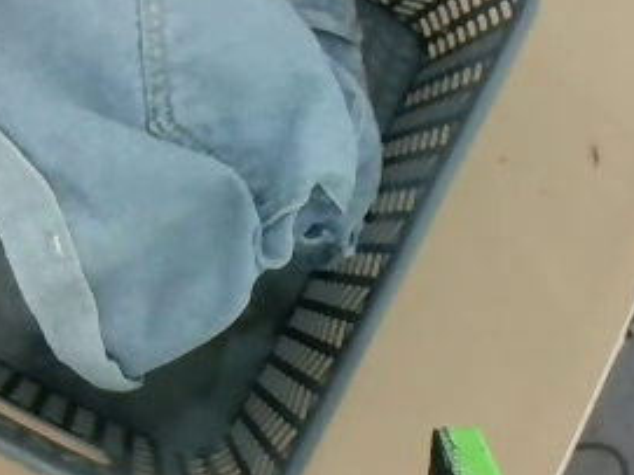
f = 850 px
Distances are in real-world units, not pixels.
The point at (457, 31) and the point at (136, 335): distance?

23.7cm

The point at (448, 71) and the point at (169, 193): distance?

18.8cm

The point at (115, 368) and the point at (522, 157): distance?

28.3cm

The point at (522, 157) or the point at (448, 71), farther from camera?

the point at (522, 157)

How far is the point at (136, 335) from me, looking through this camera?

33.4cm

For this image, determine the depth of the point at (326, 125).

31.8cm

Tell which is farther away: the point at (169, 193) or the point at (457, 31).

the point at (457, 31)

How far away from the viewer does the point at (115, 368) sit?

34.1cm

